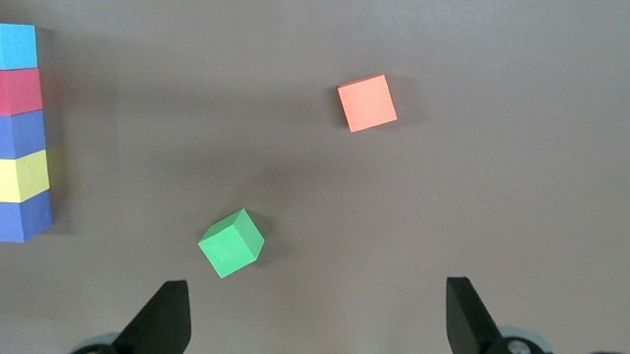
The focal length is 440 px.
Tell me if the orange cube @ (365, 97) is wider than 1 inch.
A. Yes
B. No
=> A. Yes
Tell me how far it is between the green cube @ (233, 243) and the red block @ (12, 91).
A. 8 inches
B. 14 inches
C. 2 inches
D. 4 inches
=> B. 14 inches
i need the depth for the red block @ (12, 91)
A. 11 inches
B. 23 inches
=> B. 23 inches
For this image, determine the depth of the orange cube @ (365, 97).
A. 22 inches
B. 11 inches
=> A. 22 inches
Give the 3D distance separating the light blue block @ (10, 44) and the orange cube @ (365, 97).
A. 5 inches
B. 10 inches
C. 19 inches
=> C. 19 inches
